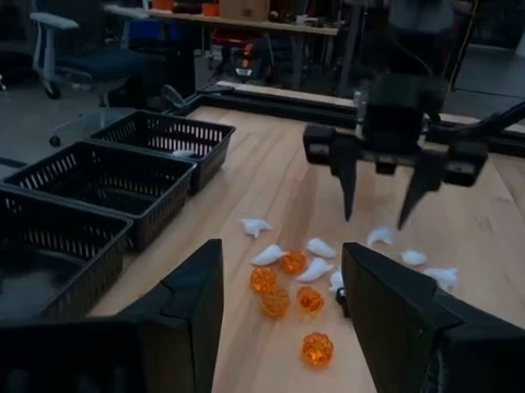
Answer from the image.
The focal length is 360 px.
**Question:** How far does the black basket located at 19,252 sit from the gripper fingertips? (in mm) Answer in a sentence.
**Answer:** Measured from the fingertips, the black basket located at 19,252 is 320 mm away.

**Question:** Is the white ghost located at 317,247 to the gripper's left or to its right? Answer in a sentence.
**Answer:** With the gripper as reference, the white ghost located at 317,247 sits to the right.

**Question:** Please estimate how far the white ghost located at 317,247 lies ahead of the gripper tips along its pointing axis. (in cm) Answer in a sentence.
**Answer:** Measured along the approach axis, the fingertips are short of the white ghost located at 317,247 by 21.6 cm.

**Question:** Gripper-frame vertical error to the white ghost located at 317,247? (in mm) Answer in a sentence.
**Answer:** The TCP, moving up or down in the gripper frame to center on the white ghost located at 317,247, needs to go 108 mm down.

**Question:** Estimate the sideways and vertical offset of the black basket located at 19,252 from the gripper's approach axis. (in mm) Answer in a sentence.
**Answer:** The sideways and vertical offset from the gripper's axis to the black basket located at 19,252 is 239 mm to the left and 100 mm down.

